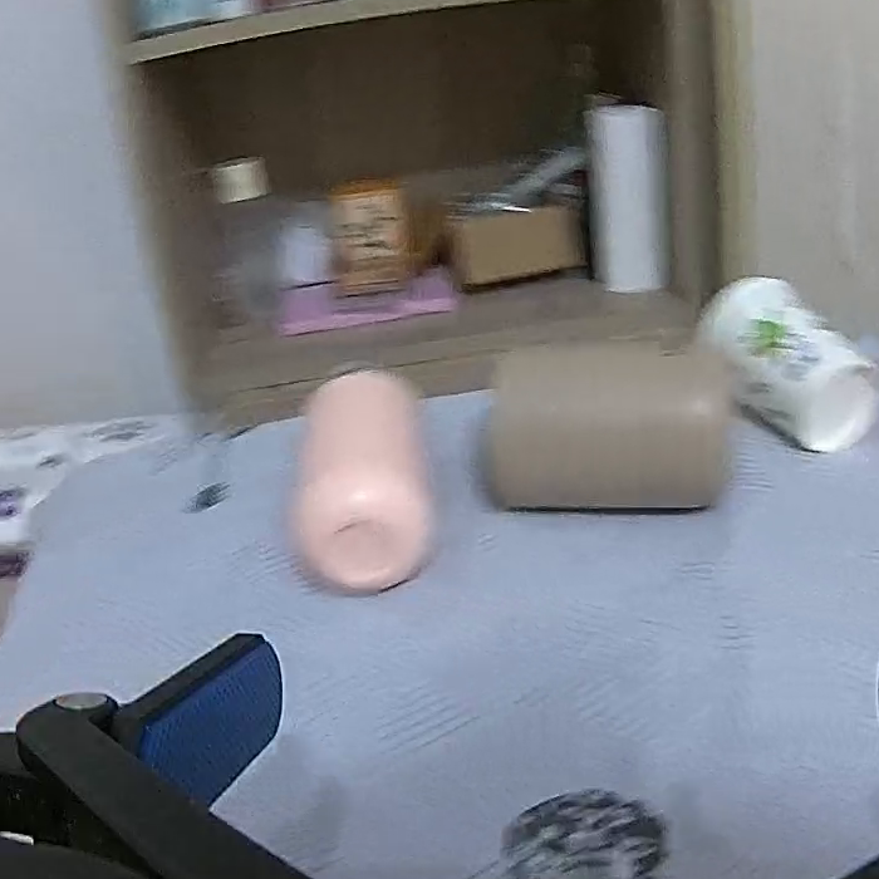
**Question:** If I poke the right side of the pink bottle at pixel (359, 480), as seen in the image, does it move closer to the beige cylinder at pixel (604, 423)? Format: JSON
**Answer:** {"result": "no"}

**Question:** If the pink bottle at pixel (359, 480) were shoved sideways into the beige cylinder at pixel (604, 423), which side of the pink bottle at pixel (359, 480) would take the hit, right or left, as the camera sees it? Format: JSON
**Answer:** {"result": "right"}

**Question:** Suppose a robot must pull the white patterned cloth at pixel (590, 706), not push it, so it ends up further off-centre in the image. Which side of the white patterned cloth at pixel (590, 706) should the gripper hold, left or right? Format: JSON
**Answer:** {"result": "right"}

